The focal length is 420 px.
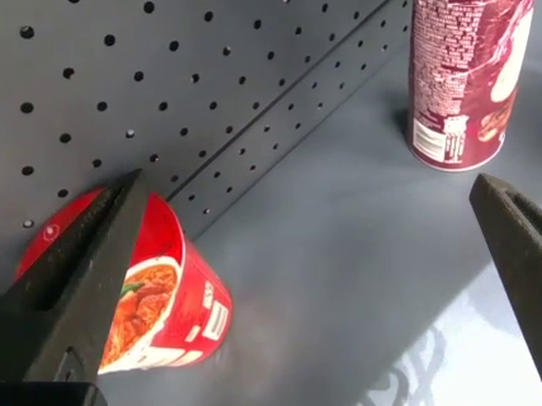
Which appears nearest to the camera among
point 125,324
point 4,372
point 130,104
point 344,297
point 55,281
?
point 4,372

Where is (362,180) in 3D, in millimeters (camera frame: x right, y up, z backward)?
(70, 17, -310)

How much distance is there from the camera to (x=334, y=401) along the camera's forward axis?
24.8 cm

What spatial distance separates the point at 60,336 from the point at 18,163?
16.6 cm

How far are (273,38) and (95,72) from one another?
11.2cm

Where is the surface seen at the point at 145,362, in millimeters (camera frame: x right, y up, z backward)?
(-65, -83, -212)

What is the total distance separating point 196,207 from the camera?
30.9 centimetres

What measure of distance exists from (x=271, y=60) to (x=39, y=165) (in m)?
0.152

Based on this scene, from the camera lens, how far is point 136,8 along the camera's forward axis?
0.649 feet

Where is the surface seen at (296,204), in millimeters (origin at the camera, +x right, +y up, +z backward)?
(20, -1, -318)

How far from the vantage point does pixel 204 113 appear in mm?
263

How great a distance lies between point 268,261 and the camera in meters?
0.304

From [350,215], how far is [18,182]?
0.209 metres

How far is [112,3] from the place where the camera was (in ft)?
0.622

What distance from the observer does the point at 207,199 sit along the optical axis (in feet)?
1.025

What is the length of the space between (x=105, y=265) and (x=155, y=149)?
0.172 meters

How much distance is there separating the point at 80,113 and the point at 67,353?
166mm

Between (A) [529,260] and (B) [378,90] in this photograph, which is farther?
(B) [378,90]

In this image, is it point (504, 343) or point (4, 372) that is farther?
point (504, 343)

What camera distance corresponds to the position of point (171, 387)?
0.281 meters

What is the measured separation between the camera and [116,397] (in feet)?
0.948

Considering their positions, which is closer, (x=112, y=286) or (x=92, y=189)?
(x=112, y=286)

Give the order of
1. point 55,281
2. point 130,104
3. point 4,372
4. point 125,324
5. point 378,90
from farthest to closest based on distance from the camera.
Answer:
point 378,90 → point 130,104 → point 125,324 → point 55,281 → point 4,372
